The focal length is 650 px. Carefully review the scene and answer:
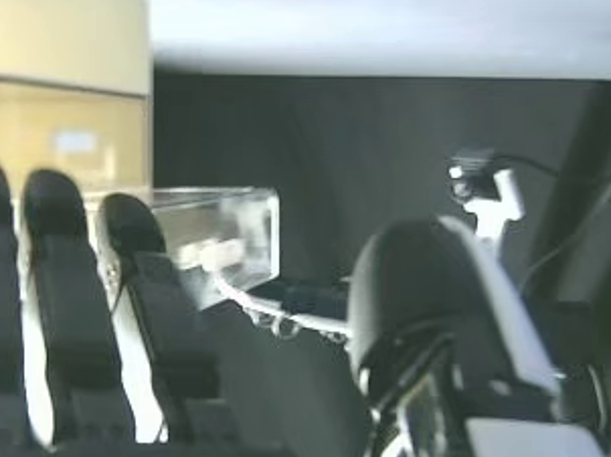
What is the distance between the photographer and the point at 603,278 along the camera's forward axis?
3.198ft

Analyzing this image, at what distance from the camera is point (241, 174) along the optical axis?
1112mm

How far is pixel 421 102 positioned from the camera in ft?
3.343

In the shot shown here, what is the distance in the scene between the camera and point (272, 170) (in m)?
1.096

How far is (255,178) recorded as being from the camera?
1.106 meters

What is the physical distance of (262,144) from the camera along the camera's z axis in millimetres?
1095

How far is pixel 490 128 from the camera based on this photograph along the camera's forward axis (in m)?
0.996
